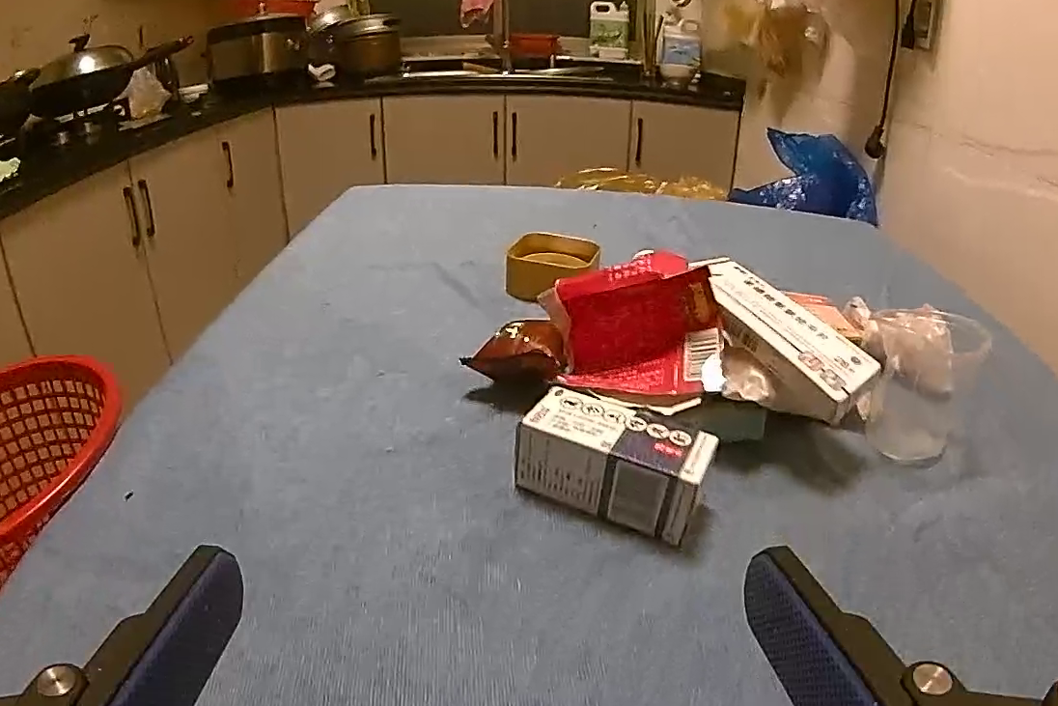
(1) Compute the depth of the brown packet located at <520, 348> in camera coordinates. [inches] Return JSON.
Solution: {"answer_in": 11.7}
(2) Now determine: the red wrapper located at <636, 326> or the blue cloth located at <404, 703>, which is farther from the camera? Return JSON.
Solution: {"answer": "red wrapper"}
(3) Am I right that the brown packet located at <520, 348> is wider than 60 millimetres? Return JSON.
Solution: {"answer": false}
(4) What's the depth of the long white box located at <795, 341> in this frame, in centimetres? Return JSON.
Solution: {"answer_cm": 25.9}
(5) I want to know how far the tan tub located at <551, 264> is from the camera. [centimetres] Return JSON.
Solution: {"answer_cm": 44.4}
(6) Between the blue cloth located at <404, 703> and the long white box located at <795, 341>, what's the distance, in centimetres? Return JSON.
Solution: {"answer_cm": 23.0}
